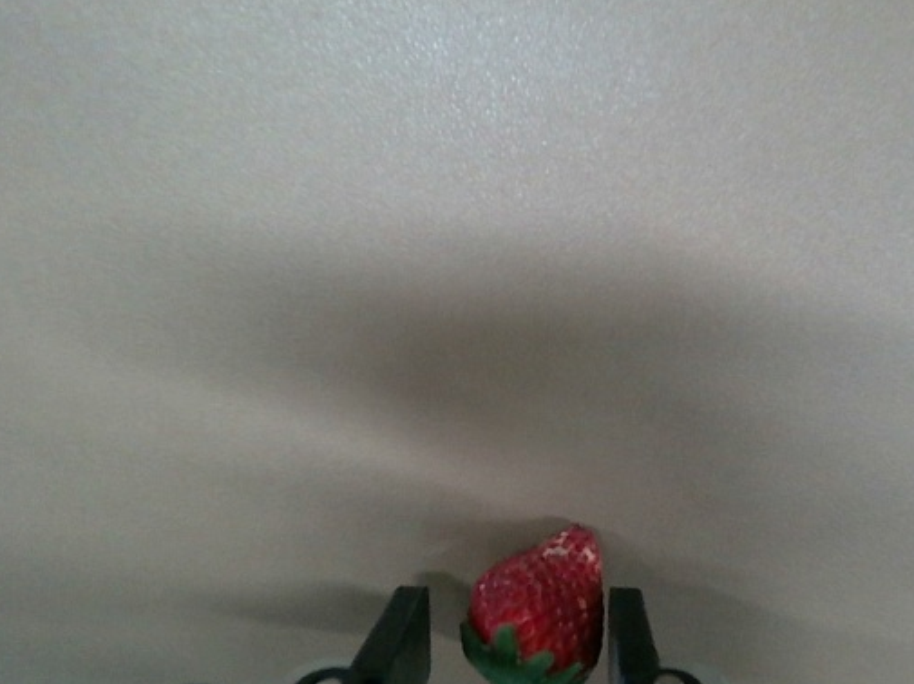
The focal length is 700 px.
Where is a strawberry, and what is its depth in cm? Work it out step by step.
Pixel: (540, 623)
Endpoints: (467, 615), (603, 615)
Span in pixels = 603 - 467 = 136 px
Physical span ≈ 2.9 cm
Depth = focal length · physical span / span in pixels = 700 · 2.9 / 136 = 14.9 cm
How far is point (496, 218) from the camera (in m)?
0.145
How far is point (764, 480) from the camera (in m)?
0.163
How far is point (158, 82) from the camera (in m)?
0.135
